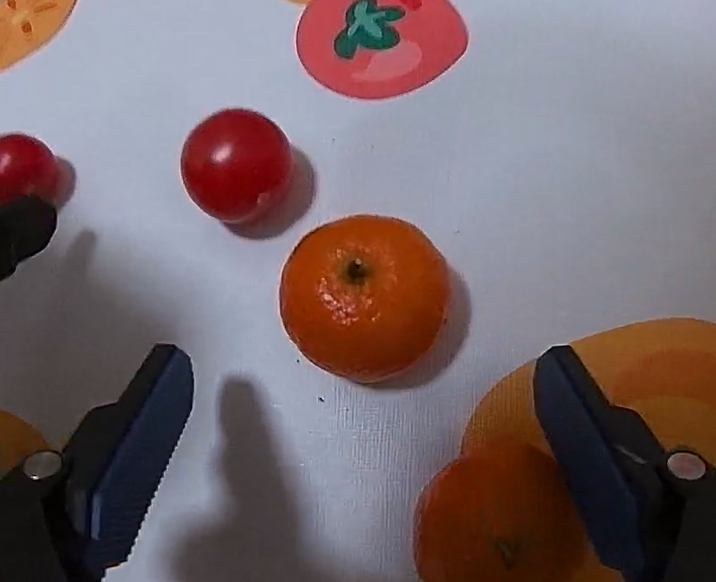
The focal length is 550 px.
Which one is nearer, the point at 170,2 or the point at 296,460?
the point at 296,460

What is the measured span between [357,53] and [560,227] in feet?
0.289

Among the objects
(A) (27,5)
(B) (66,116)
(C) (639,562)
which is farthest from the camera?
(A) (27,5)

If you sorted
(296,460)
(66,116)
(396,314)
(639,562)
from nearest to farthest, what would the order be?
1. (639,562)
2. (396,314)
3. (296,460)
4. (66,116)

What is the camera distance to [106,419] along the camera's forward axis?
0.278 ft

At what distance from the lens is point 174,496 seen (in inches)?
5.30

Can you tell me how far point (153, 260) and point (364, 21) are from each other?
108mm

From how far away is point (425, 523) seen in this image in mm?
102

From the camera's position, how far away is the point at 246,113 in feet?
0.461

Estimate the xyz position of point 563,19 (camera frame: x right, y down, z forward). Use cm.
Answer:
(7.1, -9.1, 16.0)

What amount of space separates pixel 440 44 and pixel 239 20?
0.078 metres

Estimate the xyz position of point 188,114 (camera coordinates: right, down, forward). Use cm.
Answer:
(-5.8, -5.9, 17.3)

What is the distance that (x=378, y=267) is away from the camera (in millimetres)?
113

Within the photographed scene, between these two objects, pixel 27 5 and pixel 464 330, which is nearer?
pixel 464 330

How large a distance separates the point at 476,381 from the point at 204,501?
0.077 metres

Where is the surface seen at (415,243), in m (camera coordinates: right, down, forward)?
(0.012, -0.010, 0.117)

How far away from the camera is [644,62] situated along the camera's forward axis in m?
0.149

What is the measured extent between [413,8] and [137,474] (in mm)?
167

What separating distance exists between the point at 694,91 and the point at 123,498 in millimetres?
185

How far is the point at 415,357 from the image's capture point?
11.9cm

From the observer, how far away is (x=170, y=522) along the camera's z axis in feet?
0.434

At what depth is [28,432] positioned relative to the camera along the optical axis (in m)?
0.146

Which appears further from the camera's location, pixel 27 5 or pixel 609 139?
pixel 27 5
